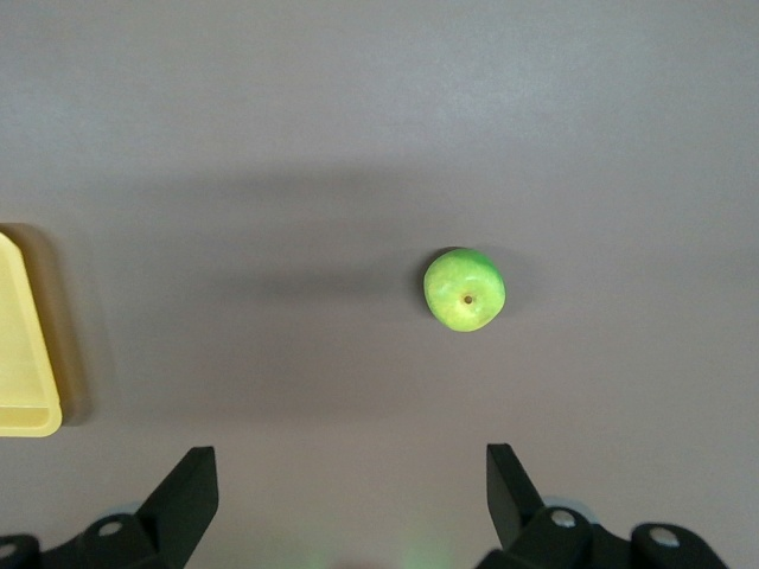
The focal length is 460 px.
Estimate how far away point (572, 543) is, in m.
0.096
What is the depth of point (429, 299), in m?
0.455
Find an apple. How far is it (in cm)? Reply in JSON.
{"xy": [466, 291], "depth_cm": 44.3}
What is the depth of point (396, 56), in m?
0.435
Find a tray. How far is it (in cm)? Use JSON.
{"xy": [25, 356], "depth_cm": 55.7}
